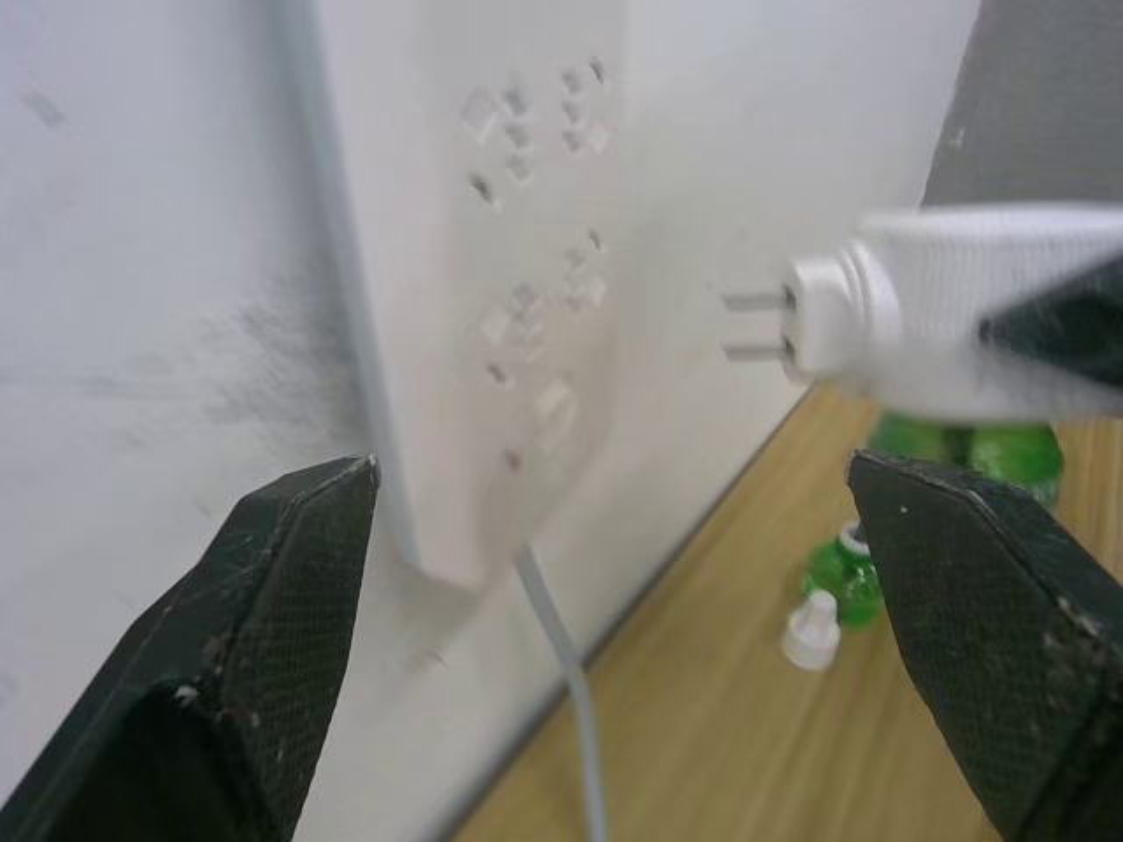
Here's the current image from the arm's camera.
Set the gripper width for the white cap: how wide is it? A rough figure will do. Use a full sentence.
Answer: To grasp the white cap, the gripper must open about 25 millimetres.
Give the depth of the white cap relative to the camera. A rough figure will do. Use a full sentence.
Answer: From the look of it, the white cap is 341 millimetres from the camera.
How long is it, the white cap? A rough figure will do. Use a full sentence.
Answer: In the real world, the longest dimension of the white cap is about 42 millimetres.
